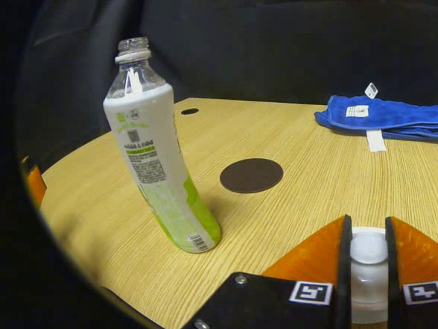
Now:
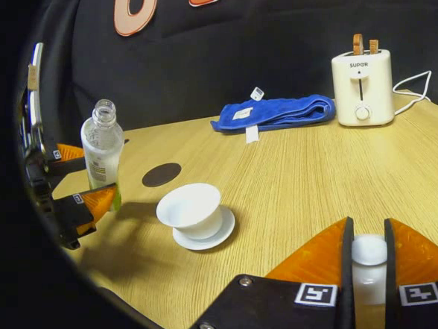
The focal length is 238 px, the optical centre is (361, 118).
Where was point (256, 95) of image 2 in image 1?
[370, 92]
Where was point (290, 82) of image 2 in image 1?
[416, 86]
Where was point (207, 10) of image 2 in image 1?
out of view
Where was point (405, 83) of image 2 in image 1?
out of view
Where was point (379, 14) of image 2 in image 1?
out of view
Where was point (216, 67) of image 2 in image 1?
[331, 50]
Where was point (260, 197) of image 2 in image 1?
hidden
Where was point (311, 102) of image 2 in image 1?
out of view
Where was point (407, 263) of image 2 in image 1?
on the gripper
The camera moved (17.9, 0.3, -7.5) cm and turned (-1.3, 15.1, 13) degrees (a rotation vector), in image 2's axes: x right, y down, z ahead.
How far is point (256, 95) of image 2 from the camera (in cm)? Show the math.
Match in image 1: (370, 92)
Lens distortion: too large to triangulate
Depth ≈ 71.2 cm
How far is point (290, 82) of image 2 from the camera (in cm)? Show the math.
Match in image 1: (416, 86)
Lens distortion: too large to triangulate
Depth ≈ 72.3 cm
